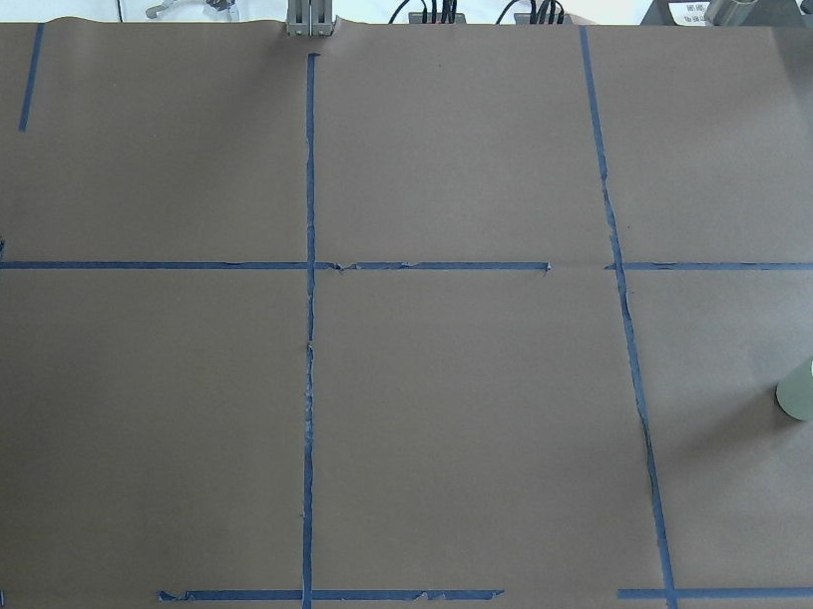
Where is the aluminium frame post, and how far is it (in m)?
(309, 12), 0.991 m
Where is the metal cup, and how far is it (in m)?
(722, 9), 1.076 m
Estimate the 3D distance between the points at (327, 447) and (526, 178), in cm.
45.6
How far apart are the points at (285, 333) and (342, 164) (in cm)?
25.7
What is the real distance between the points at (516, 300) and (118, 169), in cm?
55.7
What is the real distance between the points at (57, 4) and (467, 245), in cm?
83.7
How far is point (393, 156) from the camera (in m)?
0.961
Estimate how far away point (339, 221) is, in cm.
92.4
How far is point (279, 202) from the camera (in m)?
0.933
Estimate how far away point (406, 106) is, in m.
0.987
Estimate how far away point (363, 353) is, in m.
0.856
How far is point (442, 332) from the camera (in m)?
0.862
